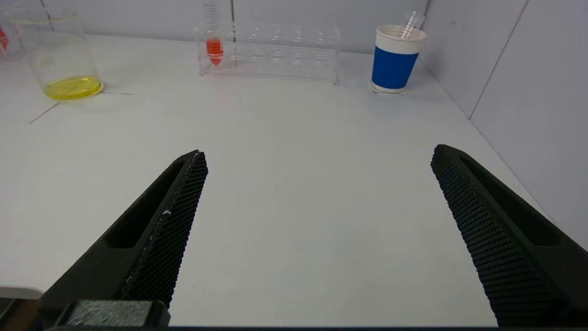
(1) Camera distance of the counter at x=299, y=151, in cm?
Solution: 36.0
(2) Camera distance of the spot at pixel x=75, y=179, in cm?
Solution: 30.1
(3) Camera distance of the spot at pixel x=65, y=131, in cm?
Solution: 36.6
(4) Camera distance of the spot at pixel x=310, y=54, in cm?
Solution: 58.4
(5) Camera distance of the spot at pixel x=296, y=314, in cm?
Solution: 21.0
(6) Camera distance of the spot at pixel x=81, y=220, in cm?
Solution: 26.2
